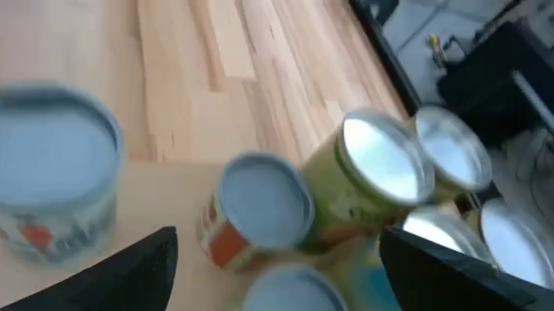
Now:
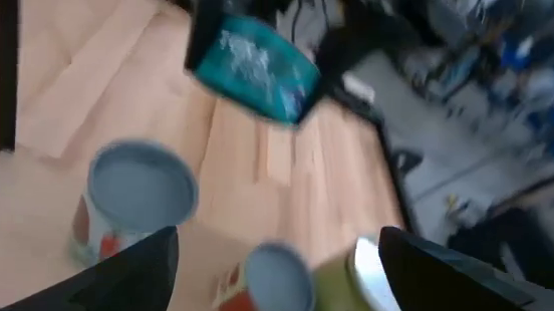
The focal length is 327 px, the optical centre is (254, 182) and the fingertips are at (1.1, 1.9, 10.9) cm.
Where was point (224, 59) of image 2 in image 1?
out of view
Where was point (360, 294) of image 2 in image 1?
[362, 184]
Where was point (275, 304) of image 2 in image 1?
[268, 227]
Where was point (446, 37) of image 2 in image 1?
out of view
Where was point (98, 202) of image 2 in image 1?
out of view
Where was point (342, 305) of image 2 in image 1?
[344, 202]
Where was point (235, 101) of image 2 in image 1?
out of view
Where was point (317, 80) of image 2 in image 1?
out of view
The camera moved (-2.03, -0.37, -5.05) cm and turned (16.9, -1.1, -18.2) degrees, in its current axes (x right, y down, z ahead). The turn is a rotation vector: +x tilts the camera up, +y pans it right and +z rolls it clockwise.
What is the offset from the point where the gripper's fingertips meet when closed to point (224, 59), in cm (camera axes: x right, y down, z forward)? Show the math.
Same point in image 1: out of view, so can't triangulate
Estimated depth ≈ 15.2 cm
Right of the camera = (x − centre x) × depth ÷ focal length = (224 − 254) × 15.2 ÷ 327 = -1.4 cm
Down from the camera = (y − centre y) × depth ÷ focal length = (59 − 182) × 15.2 ÷ 327 = -5.7 cm
Offset = (right, down, depth) − fingertips = (-1.4, -5.7, 15.2) − (1.1, 1.9, 10.9) = (-2.5, -7.6, 4.3) cm
Is that point where the fingertips would close? no
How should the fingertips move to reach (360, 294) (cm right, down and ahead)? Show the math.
Same point in image 1: (362, 184)
Lens distortion: small
Corrected for the turn = (362, 184) rotated by (-16.9, 1.1, 18.2) degrees = (354, 320)
Disparity in y = 320 − 294 = 26 px
Pixels from centre = 320 − 182 = 138 px
Depth = (focal length × move down − pixels from centre × move ahead) ÷ disparity = (327 × (-0.37) − 138 × (-5.05)) ÷ 26 = (-120.99 − (-696.9)) ÷ 26 = 575.91 ÷ 26 = 22.2 cm
Right of the camera = (x − centre x) × depth ÷ focal length = (360 − 254) × 22.2 ÷ 327 = 7.2 cm
Down from the camera = (y − centre y) × depth ÷ focal length = (294 − 182) × 22.2 ÷ 327 = 7.6 cm
Offset = (right, down, depth) − fingertips = (7.2, 7.6, 22.2) − (1.1, 1.9, 10.9) = (6.1, 5.7, 11.3) cm
Is that point where the fingertips would close? no
